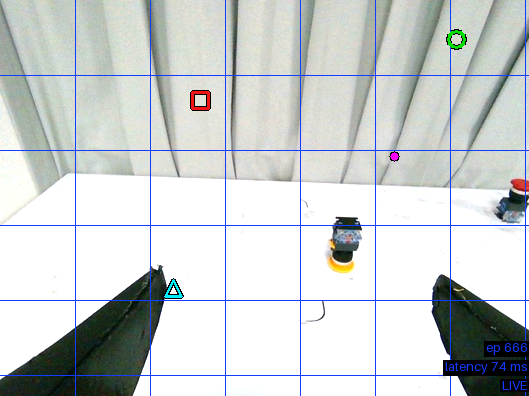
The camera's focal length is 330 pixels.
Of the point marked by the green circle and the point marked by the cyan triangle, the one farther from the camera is the point marked by the green circle.
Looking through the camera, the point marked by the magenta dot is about 66.1 cm away.
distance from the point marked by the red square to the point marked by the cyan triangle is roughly 33.6 cm
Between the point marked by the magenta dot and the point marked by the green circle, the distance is 22.4 cm.
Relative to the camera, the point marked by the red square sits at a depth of 59.0 cm.
